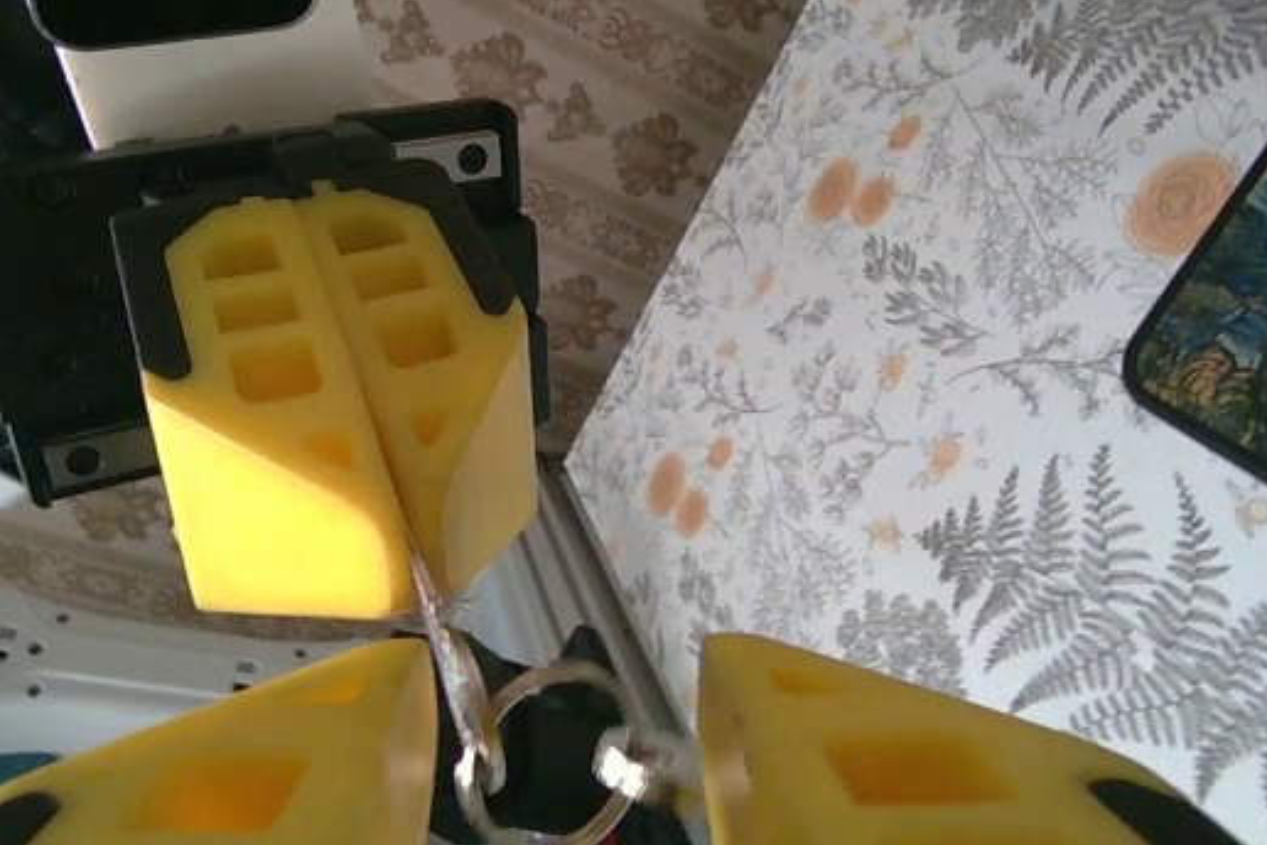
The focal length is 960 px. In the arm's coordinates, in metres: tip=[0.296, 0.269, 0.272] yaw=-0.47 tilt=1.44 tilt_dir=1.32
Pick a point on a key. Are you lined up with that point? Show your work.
Key: at (428, 590)
Spot straight below the gripper: right of the picture
Gap right in the picture ≈ -0.013 m
Gap up in the picture ≈ 0.014 m
Picture right, in the arm's axes = (cos(yaw), sin(yaw)) = (cos(-0.47), sin(-0.47)) = (0.892, -0.453)
Picture up, in the arm's axes = (-sin(yaw), cos(yaw)) = (0.453, 0.892)
Move = gap right * picture right + gap up * picture up = -0.013 * (0.892, -0.453) + 0.014 * (0.453, 0.892) = (-0.005, 0.018) m
Goal = tip + move = (0.296, 0.269) + (-0.005, 0.018) = (0.291, 0.287) m
Length of the move = sqrt((-0.005)^2 + 0.018^2) = 0.019 m
Lined up (within 0.02 m)? 0.019 < 0.02, so yes
